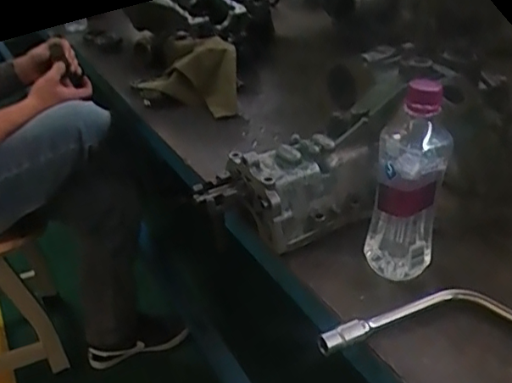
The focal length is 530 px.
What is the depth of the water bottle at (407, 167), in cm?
51.5
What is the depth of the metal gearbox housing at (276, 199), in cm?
60.7
